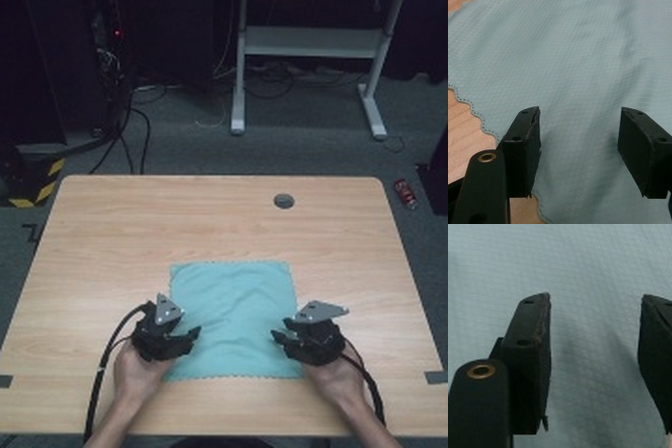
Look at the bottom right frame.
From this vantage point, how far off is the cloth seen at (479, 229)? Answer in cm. 14.5 centimetres.
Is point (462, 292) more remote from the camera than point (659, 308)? Yes.
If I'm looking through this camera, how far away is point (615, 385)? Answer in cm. 11.2 centimetres.
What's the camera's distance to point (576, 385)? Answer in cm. 11.3 centimetres.
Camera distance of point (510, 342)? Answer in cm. 7.3 centimetres.
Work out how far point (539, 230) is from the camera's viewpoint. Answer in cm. 14.3 centimetres.
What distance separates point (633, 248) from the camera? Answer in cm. 13.7 centimetres.
